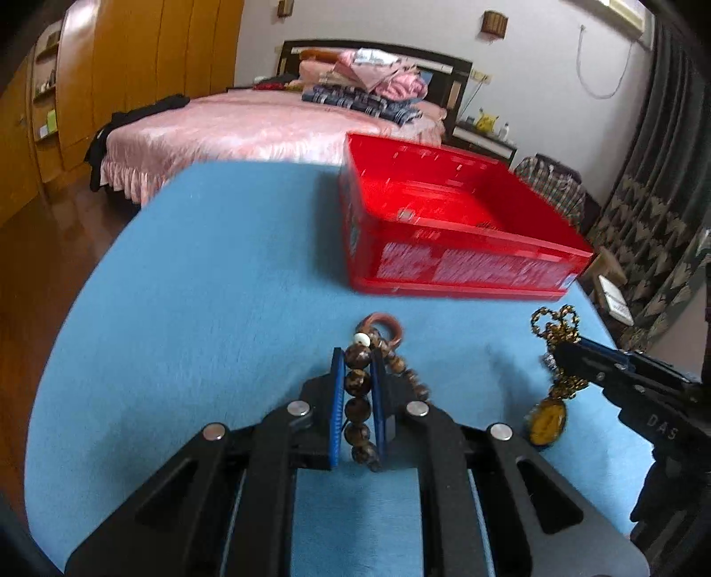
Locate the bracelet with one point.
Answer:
[357,401]

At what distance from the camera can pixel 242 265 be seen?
209 mm

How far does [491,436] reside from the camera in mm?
61

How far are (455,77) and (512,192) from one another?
213.1cm

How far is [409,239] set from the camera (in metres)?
0.172

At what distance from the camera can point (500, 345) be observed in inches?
7.55

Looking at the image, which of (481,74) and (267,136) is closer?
(267,136)

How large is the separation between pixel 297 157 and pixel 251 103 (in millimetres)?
894

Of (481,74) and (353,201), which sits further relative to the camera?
(481,74)

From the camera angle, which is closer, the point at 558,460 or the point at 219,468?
the point at 219,468

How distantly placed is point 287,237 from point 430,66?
2.375 m

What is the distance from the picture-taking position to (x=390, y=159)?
1.124 feet

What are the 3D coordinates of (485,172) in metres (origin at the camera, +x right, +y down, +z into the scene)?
(0.197, -0.183, 0.361)

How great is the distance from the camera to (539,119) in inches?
59.89

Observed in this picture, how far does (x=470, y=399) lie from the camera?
15.7cm

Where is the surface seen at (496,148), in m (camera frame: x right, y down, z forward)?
(0.986, -1.015, 1.564)

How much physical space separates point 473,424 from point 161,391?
0.192 meters

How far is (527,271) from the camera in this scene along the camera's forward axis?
0.205m
